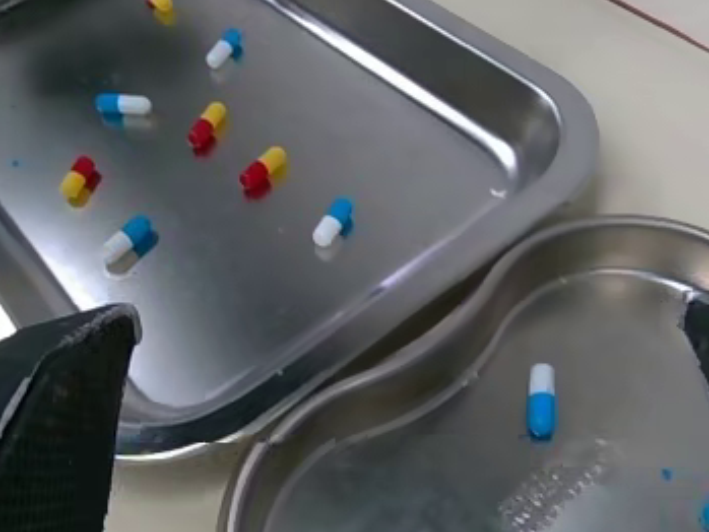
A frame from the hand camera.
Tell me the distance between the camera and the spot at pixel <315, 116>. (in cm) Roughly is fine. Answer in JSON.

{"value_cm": 32}

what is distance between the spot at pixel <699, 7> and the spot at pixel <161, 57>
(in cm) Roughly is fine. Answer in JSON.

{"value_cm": 24}

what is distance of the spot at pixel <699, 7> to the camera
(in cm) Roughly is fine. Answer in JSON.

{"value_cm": 35}

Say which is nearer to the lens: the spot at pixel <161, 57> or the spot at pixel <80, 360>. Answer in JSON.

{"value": "spot at pixel <80, 360>"}

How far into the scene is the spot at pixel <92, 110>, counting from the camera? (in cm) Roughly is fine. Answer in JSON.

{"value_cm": 34}

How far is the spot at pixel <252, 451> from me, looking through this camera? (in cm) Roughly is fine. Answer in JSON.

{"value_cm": 21}

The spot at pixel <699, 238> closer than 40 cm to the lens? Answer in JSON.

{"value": true}

